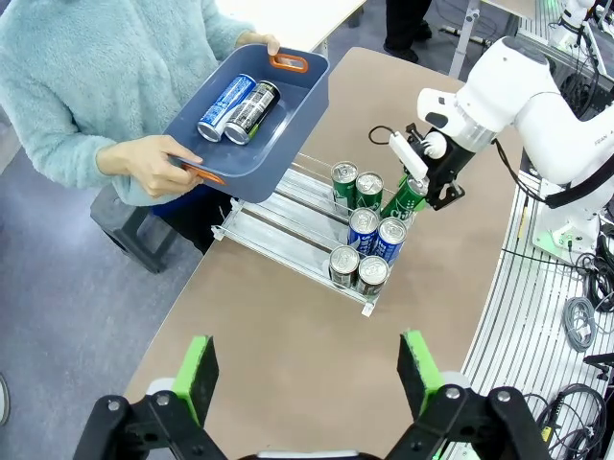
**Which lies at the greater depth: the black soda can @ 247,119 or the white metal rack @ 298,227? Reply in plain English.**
I'd go with the white metal rack.

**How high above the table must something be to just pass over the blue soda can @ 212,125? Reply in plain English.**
Its top is 28.1 cm up.

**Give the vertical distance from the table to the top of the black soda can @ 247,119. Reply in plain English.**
Its top is 26.9 cm up.

